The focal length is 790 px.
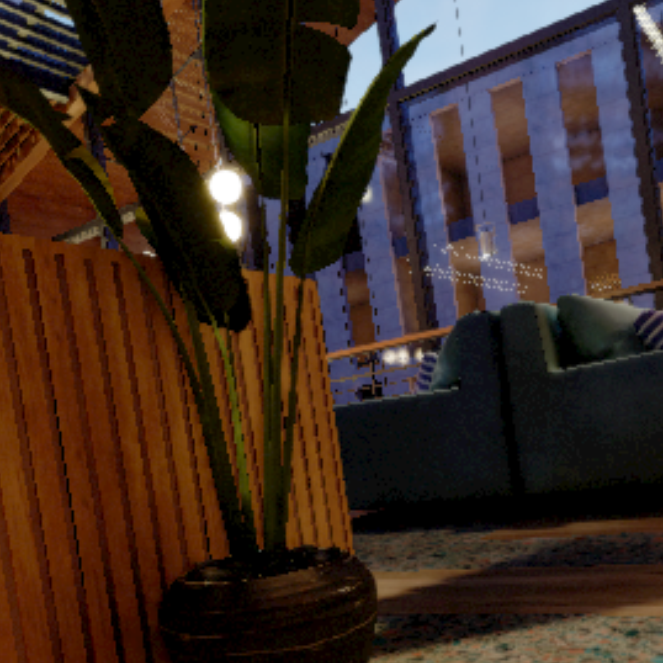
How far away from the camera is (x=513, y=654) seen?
136 cm

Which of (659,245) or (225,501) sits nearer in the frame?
(225,501)

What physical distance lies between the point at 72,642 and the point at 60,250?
60 centimetres

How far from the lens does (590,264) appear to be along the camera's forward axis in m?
30.4

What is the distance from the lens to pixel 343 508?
1766 mm

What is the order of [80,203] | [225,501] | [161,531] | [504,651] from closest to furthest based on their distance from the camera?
[225,501] → [161,531] → [504,651] → [80,203]

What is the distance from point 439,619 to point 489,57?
626 cm

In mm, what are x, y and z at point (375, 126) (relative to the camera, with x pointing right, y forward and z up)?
(60, 1176, 273)

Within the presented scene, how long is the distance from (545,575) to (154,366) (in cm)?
123

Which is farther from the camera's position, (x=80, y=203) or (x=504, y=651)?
(x=80, y=203)

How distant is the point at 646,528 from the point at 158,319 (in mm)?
1862

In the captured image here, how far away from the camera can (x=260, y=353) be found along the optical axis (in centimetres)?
163

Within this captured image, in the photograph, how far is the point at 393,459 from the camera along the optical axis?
3.46 m

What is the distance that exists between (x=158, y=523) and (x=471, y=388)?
2166 millimetres

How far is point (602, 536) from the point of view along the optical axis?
2497 mm

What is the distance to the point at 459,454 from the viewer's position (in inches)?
129

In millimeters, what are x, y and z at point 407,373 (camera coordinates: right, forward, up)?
(2523, 26453, -1568)

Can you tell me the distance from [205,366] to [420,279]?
634 centimetres

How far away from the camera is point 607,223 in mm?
27077

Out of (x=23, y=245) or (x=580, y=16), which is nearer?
(x=23, y=245)

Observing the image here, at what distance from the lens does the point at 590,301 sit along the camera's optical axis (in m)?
3.26

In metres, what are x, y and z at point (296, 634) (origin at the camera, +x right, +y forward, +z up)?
(-0.05, 0.98, -0.40)

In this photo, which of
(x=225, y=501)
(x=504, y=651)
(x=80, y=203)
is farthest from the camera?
(x=80, y=203)
